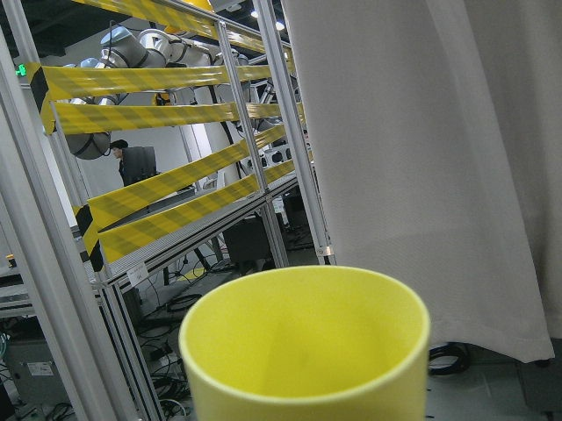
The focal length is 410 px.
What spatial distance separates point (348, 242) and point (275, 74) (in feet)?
1.217

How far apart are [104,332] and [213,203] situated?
4.850 feet

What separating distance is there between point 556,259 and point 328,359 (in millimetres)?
721

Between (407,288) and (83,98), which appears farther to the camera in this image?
(83,98)

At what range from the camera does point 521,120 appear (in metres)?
0.703

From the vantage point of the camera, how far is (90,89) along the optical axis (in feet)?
4.005

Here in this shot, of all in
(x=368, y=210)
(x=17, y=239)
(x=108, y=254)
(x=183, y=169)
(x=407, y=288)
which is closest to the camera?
(x=407, y=288)

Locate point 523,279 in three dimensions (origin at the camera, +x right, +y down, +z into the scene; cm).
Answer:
(41.2, 11.4, 68.9)

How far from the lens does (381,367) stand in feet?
0.453

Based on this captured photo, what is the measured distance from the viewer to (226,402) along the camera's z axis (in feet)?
0.305

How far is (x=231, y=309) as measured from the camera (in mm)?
143

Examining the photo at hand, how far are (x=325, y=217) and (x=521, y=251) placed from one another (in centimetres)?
36.1

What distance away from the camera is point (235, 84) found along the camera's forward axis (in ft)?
6.900

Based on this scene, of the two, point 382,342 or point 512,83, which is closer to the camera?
point 382,342

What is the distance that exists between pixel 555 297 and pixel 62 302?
0.790 meters

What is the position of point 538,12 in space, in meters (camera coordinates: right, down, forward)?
(0.414, -0.321, 0.650)

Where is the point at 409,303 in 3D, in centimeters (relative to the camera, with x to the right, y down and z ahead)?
(4.0, 2.8, 12.5)

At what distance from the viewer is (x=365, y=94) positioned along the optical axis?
0.784 meters

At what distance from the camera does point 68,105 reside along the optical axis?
1.133 metres

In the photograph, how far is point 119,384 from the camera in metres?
0.313

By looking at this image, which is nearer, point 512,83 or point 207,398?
point 207,398

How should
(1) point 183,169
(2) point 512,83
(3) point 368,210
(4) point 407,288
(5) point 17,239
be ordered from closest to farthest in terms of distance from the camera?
(4) point 407,288 → (5) point 17,239 → (2) point 512,83 → (3) point 368,210 → (1) point 183,169
